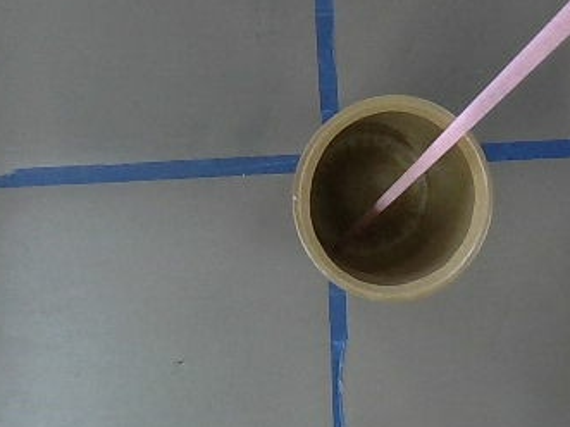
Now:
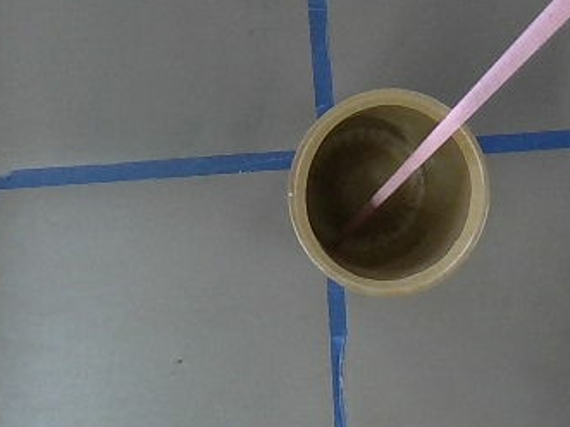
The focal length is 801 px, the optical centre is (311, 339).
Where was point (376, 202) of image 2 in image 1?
[379, 207]
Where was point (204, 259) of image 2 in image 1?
[206, 260]
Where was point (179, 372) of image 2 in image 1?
[179, 373]
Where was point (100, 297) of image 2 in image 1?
[102, 296]
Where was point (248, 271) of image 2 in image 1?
[250, 273]
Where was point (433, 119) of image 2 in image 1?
[438, 126]
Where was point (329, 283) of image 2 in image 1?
[331, 287]
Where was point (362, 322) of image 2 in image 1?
[363, 327]
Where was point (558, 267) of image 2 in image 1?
[559, 276]
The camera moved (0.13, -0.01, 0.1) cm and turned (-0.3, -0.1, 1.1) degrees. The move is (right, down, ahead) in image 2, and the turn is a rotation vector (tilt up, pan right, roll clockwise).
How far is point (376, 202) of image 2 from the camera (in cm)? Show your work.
In image 1: (379, 207)
Lens distortion: small
With the camera's turn undone = (379, 207) rotated by (0.3, 0.1, -1.1) degrees = (378, 201)
Parallax in x = 378 - 376 = 2 px, too small to triangulate
Depth by eye: about 38.1 cm
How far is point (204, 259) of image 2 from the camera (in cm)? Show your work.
In image 1: (206, 260)
Lens distortion: small
With the camera's turn undone = (206, 260) rotated by (0.3, 0.1, -1.1) degrees = (206, 258)
Parallax in x = 206 - 204 = 2 px, too small to triangulate
Depth by eye: about 45.1 cm
